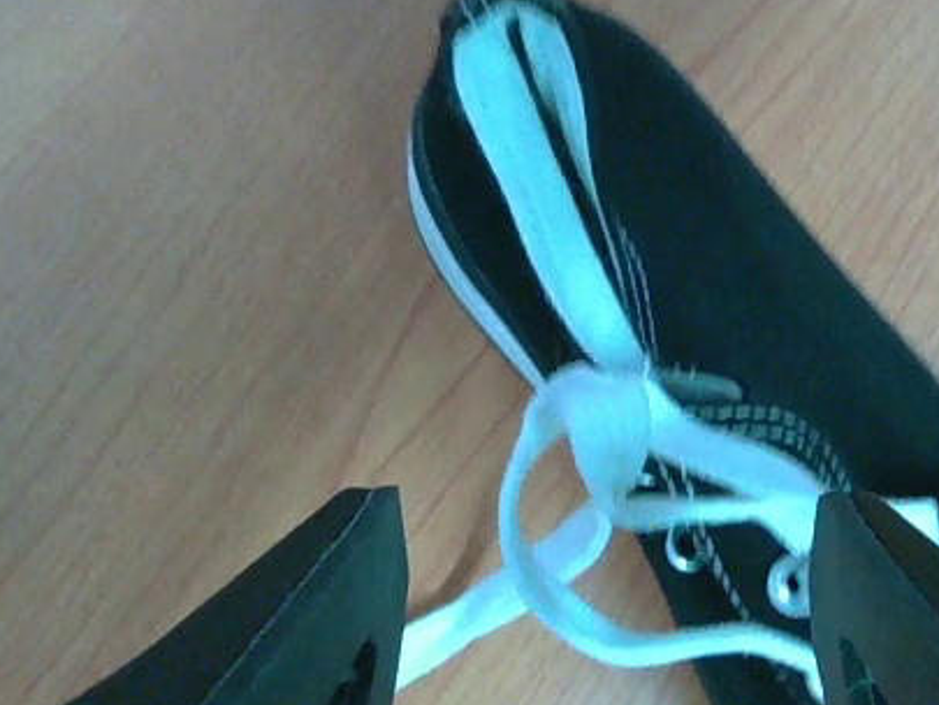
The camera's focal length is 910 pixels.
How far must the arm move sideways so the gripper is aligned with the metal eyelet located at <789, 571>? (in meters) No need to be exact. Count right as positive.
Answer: 0.03
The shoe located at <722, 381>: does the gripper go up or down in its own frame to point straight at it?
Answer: down
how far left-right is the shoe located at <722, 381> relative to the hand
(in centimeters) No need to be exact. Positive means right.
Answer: 2
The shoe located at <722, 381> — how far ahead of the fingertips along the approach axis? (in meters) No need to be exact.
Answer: 0.06
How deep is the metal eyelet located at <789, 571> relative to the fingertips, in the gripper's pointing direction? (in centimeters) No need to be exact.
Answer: 3
